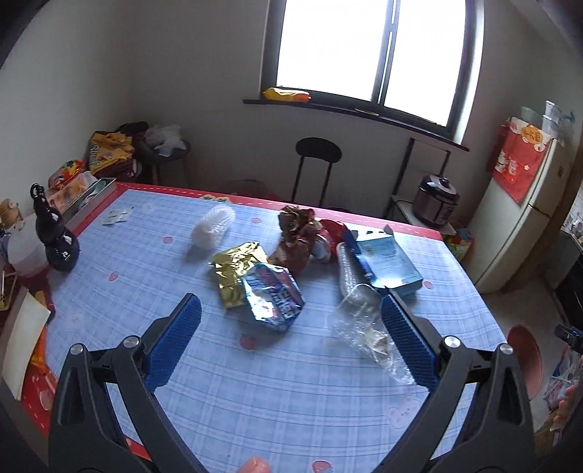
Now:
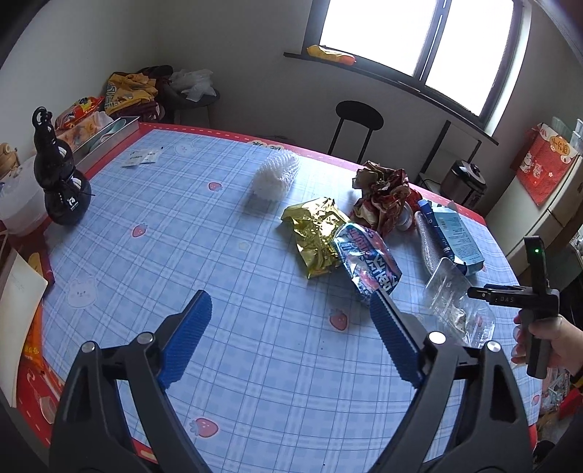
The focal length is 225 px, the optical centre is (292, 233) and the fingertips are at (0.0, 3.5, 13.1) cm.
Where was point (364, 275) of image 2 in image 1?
[267, 306]
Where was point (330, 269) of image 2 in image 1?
[243, 302]
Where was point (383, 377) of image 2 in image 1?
[285, 391]
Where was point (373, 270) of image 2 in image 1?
[277, 301]
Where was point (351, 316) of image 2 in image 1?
[259, 339]
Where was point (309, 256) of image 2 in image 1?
[226, 292]
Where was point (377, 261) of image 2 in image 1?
[282, 293]
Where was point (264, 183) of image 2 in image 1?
[201, 236]
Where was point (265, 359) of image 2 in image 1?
[188, 367]
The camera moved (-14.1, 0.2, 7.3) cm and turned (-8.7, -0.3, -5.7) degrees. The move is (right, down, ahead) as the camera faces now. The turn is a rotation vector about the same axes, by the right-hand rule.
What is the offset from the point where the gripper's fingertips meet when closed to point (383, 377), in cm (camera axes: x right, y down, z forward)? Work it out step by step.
In image 1: (285, 391)
Lens distortion: too large to triangulate
Depth by eye: about 21.7 cm
Right of the camera: about 11.2 cm
Down from the camera: about 17.7 cm
Offset = (right, down, depth) - fingertips = (11.2, 17.7, 21.7) - (0.0, 3.5, 13.1) = (11.2, 14.2, 8.6) cm
Between the fingers? no
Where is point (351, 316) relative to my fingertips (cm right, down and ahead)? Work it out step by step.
In image 1: (259, 339)
Lens distortion: too large to triangulate
Depth by eye: about 26.9 cm
Right of the camera: about 7.6 cm
Down from the camera: about 10.7 cm
Offset = (right, down, depth) - fingertips = (7.6, 10.7, 26.9) - (0.0, 3.5, 13.1) = (7.6, 7.2, 13.8) cm
Between the fingers? no
